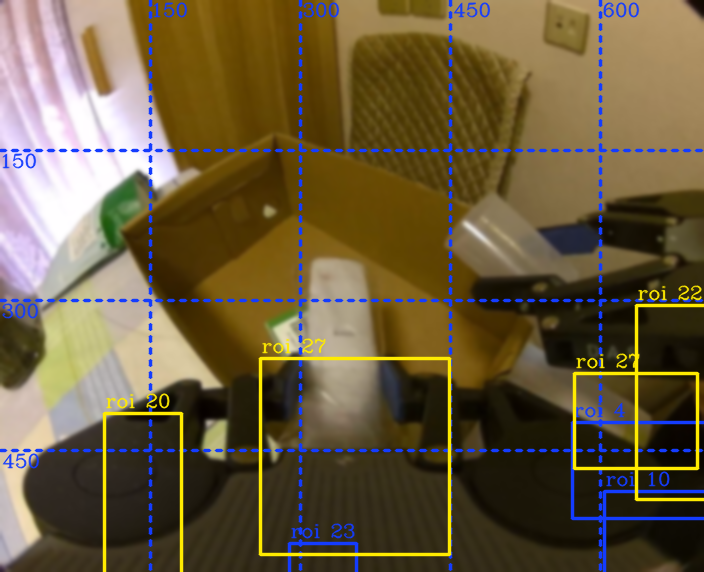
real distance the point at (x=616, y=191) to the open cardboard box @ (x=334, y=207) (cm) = 59.1
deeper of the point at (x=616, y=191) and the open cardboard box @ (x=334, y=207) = point at (x=616, y=191)
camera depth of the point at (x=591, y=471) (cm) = 4.4
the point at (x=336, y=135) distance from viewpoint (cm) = 89.9
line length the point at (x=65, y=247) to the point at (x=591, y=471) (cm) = 64.8
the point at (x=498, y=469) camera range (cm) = 5.2
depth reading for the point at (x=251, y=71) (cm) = 57.4
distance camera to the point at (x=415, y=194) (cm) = 26.8
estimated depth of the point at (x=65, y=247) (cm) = 40.8
